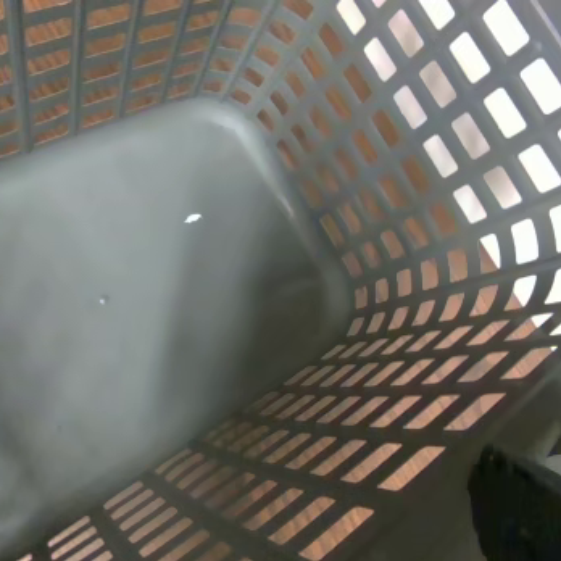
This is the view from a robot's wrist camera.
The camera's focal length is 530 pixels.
The lateral shift required before the jaws line up with the grey basket at x=226, y=242 is 1.0 centimeters to the right.
For the fingertips to be even with the grey basket at x=226, y=242, the arm must advance 29.7 centimeters.
